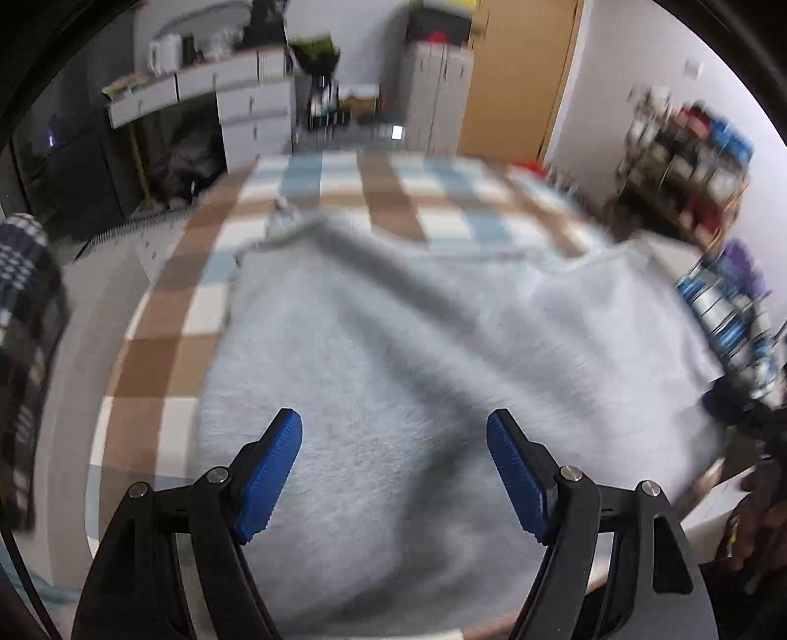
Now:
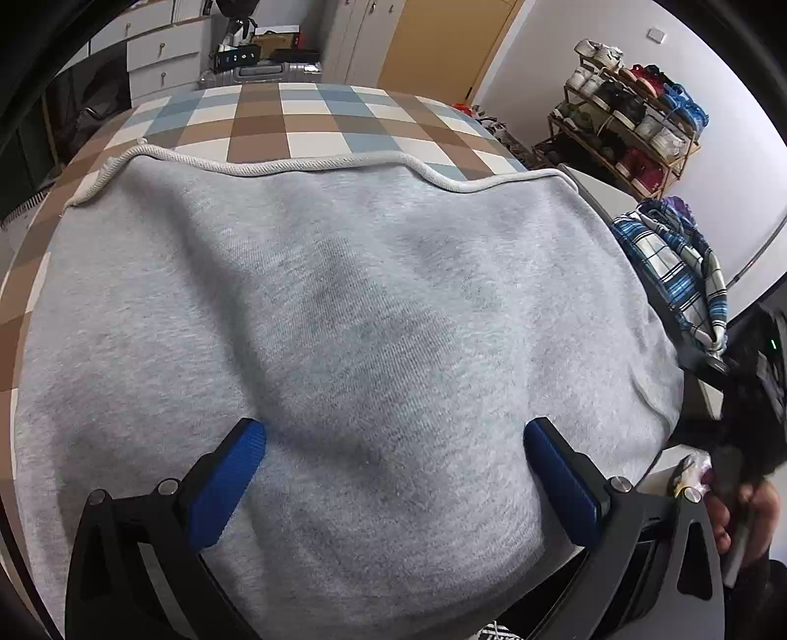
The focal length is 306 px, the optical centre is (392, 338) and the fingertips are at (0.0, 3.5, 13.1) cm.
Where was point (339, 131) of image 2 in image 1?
[457, 213]
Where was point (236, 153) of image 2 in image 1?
[382, 227]
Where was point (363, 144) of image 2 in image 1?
[479, 226]
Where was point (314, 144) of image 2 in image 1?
[442, 225]
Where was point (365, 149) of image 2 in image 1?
[483, 231]
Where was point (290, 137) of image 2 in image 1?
[420, 216]
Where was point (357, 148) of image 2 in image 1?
[476, 230]
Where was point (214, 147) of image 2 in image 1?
[357, 216]
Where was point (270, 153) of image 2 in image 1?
[410, 231]
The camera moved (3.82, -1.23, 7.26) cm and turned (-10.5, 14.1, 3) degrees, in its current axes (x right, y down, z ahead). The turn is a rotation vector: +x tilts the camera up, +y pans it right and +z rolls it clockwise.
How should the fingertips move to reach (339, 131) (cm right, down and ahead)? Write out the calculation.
In image 1: (457, 213)
Lens distortion: too large to triangulate
Depth: about 24.7 cm
Right of the camera: about -5.2 cm
Down from the camera: about -20.2 cm
Offset = (right, down, depth) - fingertips = (-5.2, -20.2, 24.7) - (0.0, 3.5, 13.1) = (-5.2, -23.7, 11.6) cm
Is that point where the fingertips would close? no
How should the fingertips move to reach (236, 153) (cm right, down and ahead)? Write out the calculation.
In image 1: (382, 227)
Lens distortion: too large to triangulate
Depth: about 19.1 cm
Right of the camera: about -12.7 cm
Down from the camera: about -14.9 cm
Offset = (right, down, depth) - fingertips = (-12.7, -14.9, 19.1) - (0.0, 3.5, 13.1) = (-12.7, -18.4, 6.0) cm
Is that point where the fingertips would close? no
